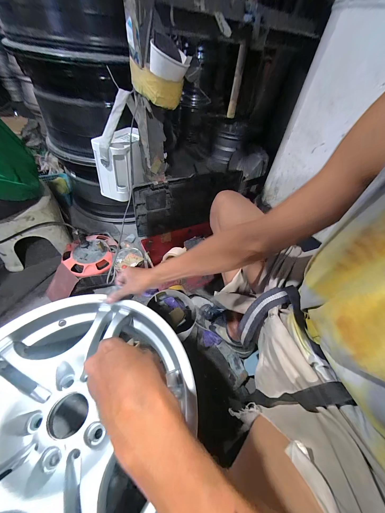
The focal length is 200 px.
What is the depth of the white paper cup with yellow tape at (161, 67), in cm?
41.8
